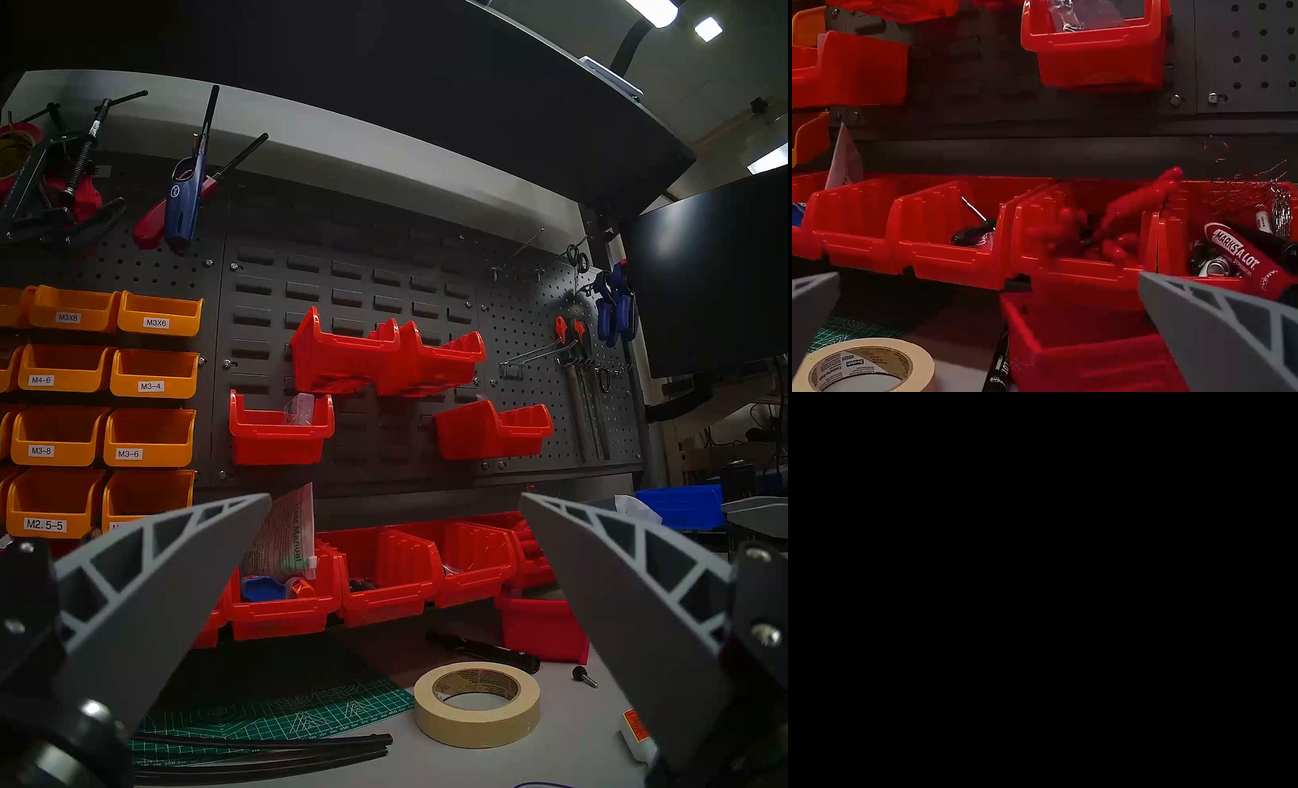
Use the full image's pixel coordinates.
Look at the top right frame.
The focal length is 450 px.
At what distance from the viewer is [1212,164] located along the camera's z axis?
463mm

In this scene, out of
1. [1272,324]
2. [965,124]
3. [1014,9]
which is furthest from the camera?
[965,124]

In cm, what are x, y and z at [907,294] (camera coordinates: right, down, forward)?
(-17.7, 13.2, 57.4)

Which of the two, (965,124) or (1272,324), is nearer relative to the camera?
(1272,324)

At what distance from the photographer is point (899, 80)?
1.766 ft

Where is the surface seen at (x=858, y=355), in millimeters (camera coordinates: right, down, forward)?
(-159, 141, 373)

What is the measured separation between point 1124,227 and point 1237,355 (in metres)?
0.280

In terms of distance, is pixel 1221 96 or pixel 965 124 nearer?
pixel 1221 96

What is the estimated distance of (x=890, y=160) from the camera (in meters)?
0.588

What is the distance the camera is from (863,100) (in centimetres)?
48.3

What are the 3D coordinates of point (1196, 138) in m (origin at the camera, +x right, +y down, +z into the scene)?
(0.156, -0.057, 0.464)

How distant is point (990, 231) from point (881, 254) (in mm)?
109

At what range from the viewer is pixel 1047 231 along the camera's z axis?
0.333 metres

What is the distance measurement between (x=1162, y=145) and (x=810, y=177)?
0.417 metres

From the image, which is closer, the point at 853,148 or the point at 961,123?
the point at 853,148

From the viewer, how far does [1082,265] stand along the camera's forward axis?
323mm

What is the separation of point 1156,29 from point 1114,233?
0.157 meters

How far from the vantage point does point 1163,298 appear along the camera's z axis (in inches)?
3.97

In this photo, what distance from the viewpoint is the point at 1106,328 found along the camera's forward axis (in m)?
0.384

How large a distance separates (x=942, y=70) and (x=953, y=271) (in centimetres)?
28.9

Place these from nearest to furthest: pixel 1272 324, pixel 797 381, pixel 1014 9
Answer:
pixel 1272 324 < pixel 797 381 < pixel 1014 9

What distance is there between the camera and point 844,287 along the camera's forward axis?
592 mm

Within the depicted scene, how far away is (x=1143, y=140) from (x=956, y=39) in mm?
254
